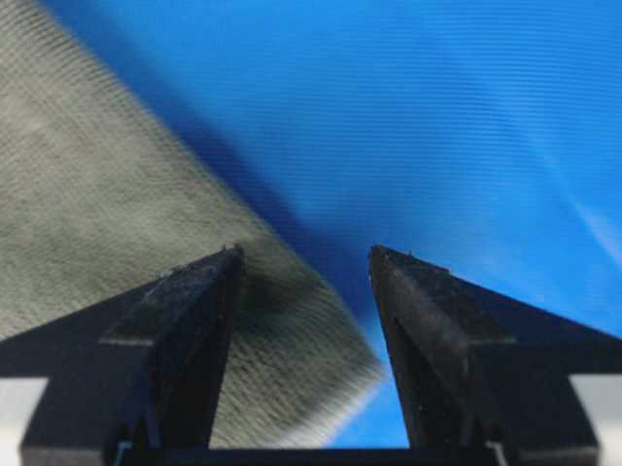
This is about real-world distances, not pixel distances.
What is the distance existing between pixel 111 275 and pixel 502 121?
119 millimetres

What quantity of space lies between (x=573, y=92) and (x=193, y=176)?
0.112 m

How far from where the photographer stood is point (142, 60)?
6.58 inches

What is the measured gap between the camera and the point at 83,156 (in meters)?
0.163

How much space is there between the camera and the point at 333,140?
0.176 meters

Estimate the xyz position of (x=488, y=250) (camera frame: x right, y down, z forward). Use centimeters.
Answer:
(5.3, 0.3, 18.5)

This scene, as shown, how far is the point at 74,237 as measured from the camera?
165mm

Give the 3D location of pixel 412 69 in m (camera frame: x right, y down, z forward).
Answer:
(0.030, -0.049, 0.177)

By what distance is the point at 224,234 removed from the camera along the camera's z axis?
0.551 ft

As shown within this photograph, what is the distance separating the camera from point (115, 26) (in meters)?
0.166

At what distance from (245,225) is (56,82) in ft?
0.197

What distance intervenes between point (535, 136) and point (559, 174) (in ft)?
0.044

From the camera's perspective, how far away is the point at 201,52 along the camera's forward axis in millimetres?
169

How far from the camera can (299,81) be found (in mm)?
173

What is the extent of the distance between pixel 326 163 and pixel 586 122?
0.258ft

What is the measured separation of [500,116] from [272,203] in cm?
7.0

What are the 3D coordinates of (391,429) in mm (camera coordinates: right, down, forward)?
(25, 56, 188)

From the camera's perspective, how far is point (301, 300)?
0.541 feet
